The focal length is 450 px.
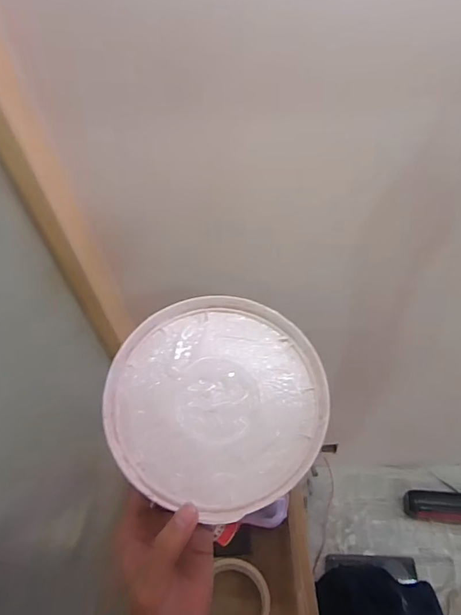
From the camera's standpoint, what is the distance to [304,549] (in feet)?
2.442

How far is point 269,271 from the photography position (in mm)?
529

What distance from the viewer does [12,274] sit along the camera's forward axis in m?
0.534

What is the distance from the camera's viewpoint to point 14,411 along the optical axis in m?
0.545

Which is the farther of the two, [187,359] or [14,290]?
[14,290]

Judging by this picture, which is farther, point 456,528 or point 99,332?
point 456,528

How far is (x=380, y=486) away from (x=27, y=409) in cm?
72.9

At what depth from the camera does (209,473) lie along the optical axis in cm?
33.7

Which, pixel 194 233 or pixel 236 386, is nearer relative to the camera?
pixel 236 386

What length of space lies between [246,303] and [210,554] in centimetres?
20.8

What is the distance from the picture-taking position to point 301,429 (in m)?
0.352

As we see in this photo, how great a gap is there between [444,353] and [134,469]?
446 mm

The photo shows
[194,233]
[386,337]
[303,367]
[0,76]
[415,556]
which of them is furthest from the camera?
[415,556]

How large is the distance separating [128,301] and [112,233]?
3.21 inches

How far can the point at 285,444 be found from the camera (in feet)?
1.141

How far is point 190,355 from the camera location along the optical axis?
376mm

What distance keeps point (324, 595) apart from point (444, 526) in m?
0.279

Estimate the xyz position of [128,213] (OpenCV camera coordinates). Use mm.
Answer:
(-100, -93, 457)

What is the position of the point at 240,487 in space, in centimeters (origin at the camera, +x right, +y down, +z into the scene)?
(0.8, 13.4, 33.3)

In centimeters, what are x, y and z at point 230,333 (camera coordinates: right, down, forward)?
(0.0, 2.2, 38.6)

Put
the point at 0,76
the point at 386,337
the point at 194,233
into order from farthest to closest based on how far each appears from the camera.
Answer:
the point at 386,337
the point at 194,233
the point at 0,76

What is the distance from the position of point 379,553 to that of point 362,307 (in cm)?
60.9

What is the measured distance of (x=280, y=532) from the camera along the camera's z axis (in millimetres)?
571
